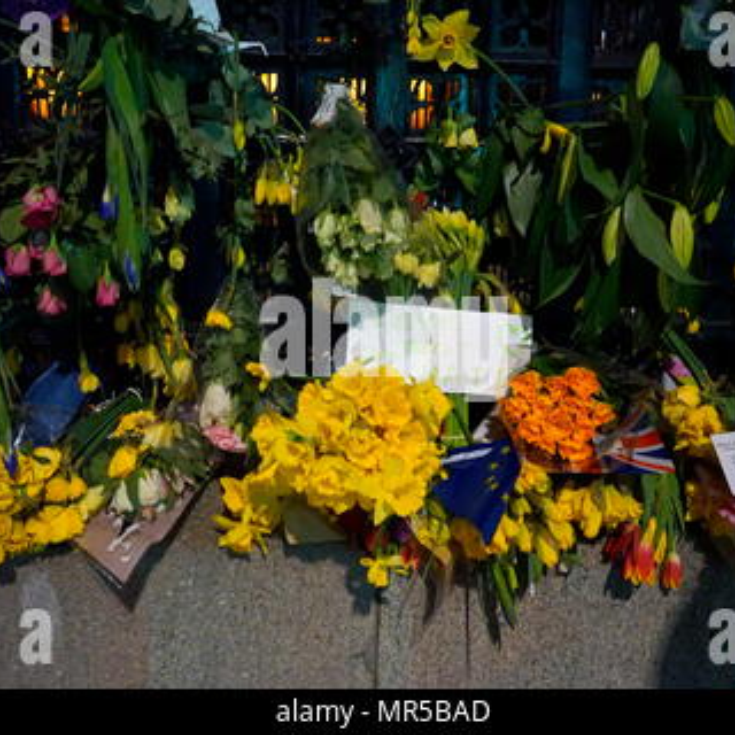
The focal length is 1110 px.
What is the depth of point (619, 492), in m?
1.517
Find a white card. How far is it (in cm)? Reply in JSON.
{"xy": [442, 345], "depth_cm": 149.8}
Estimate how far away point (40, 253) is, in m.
1.413
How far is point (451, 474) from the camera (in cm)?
146.4
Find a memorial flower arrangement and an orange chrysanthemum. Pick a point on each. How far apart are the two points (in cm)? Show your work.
Memorial flower arrangement: pixel (341, 455), depth ~ 138.1 cm
Orange chrysanthemum: pixel (556, 414), depth ~ 144.2 cm
Difference in the image plane ~ 28.1 cm
Depth difference = 144.2 - 138.1 = 6.1 cm
Straight-line distance = sqrt(difference in the image plane**2 + depth difference**2) = sqrt(28.1**2 + 6.1**2) = 28.8 cm
